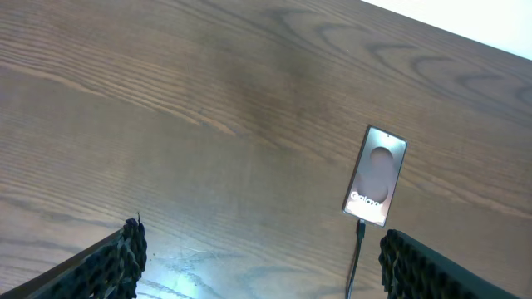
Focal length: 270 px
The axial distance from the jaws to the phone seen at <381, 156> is 0.35 m.
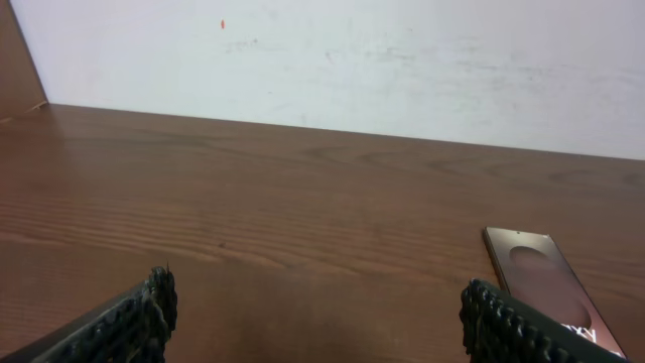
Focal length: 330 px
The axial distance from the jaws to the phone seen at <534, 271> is 0.19 m.
